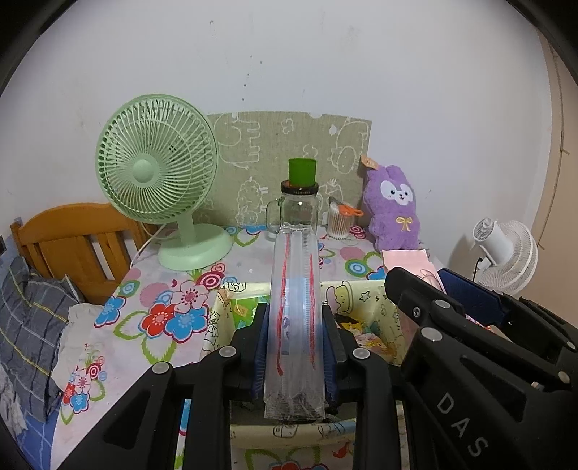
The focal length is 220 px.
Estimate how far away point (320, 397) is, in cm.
8.1
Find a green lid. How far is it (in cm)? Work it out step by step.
Position in the image: (302, 169)
Endpoints: (288, 172), (315, 172)
Span in pixels = 315 − 288 = 27 px
True span ≈ 4.8 cm
Distance = focal length × true span ÷ span in pixels = 220 × 4.8 ÷ 27 = 39.1 cm
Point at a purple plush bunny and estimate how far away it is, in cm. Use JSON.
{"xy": [388, 195], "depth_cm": 45.0}
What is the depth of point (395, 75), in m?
0.369
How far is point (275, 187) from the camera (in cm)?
52.0
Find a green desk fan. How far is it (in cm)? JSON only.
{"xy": [157, 145], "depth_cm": 23.5}
